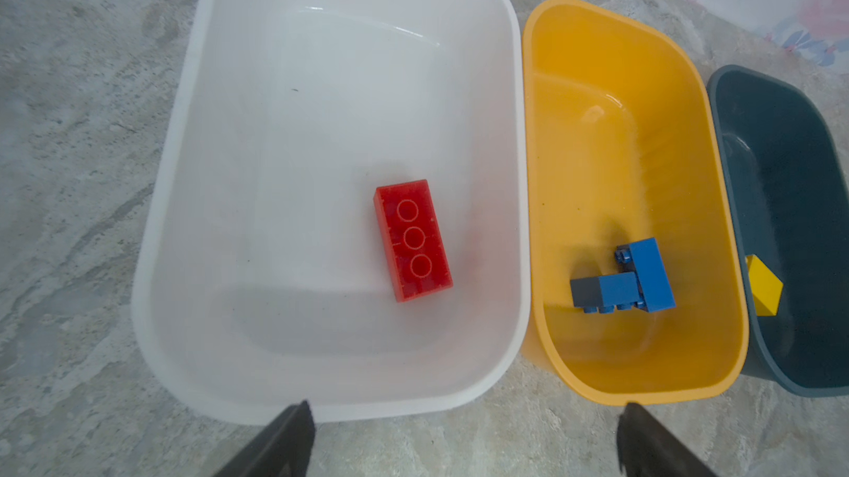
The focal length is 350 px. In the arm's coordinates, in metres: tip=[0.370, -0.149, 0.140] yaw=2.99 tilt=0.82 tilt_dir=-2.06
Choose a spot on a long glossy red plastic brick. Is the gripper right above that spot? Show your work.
Long glossy red plastic brick: pixel (404, 207)
Spot straight below the gripper: (410, 392)
Error right in the image ≈ 0.001 m
Error up in the image ≈ 0.091 m
Image right, in the arm's axes = (cos(yaw), sin(yaw)) = (cos(2.99), sin(2.99)) = (-0.989, 0.151)
Image up, in the arm's axes = (-sin(yaw), cos(yaw)) = (-0.151, -0.989)
Move = error right * image right + error up * image up = 0.001 * (-0.989, 0.151) + 0.091 * (-0.151, -0.989) = (-0.015, -0.090) m
Goal = tip + move = (0.370, -0.149) + (-0.015, -0.090) = (0.355, -0.239) m
Distance to move = sqrt((-0.015)^2 + (-0.090)^2) = 0.091 m
Lined up (within 0.02 m)? 0.091 >= 0.02, so no
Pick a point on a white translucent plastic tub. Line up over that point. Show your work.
White translucent plastic tub: pixel (352, 77)
Spot straight below the gripper: (410, 392)
Error right in the image ≈ -0.036 m
Error up in the image ≈ 0.181 m
Image right, in the arm's axes = (cos(yaw), sin(yaw)) = (cos(2.99), sin(2.99)) = (-0.989, 0.151)
Image up, in the arm's axes = (-sin(yaw), cos(yaw)) = (-0.151, -0.989)
Move = error right * image right + error up * image up = -0.036 * (-0.989, 0.151) + 0.181 * (-0.151, -0.989) = (0.008, -0.184) m
Goal = tip + move = (0.370, -0.149) + (0.008, -0.184) = (0.378, -0.333) m
Distance to move = sqrt(0.008^2 + (-0.184)^2) = 0.184 m
Lined up before the move (within 0.02 m)? 0.184 >= 0.02, so no
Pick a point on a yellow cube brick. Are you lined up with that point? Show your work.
Yellow cube brick: pixel (767, 286)
Spot straight below the gripper: (410, 392)
Error right in the image ≈ 0.309 m
Error up in the image ≈ 0.058 m
Image right, in the arm's axes = (cos(yaw), sin(yaw)) = (cos(2.99), sin(2.99)) = (-0.989, 0.151)
Image up, in the arm's axes = (-sin(yaw), cos(yaw)) = (-0.151, -0.989)
Move = error right * image right + error up * image up = 0.309 * (-0.989, 0.151) + 0.058 * (-0.151, -0.989) = (-0.314, -0.011) m
Goal = tip + move = (0.370, -0.149) + (-0.314, -0.011) = (0.056, -0.160) m
Distance to move = sqrt((-0.314)^2 + (-0.011)^2) = 0.314 m
Lined up (within 0.02 m)? 0.314 >= 0.02, so no
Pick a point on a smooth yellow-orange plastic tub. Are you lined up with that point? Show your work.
Smooth yellow-orange plastic tub: pixel (624, 157)
Spot straight below the gripper: (410, 392)
Error right in the image ≈ 0.200 m
Error up in the image ≈ 0.164 m
Image right, in the arm's axes = (cos(yaw), sin(yaw)) = (cos(2.99), sin(2.99)) = (-0.989, 0.151)
Image up, in the arm's axes = (-sin(yaw), cos(yaw)) = (-0.151, -0.989)
Move = error right * image right + error up * image up = 0.200 * (-0.989, 0.151) + 0.164 * (-0.151, -0.989) = (-0.223, -0.132) m
Goal = tip + move = (0.370, -0.149) + (-0.223, -0.132) = (0.147, -0.281) m
Distance to move = sqrt((-0.223)^2 + (-0.132)^2) = 0.259 m
Lined up (within 0.02 m)? 0.259 >= 0.02, so no
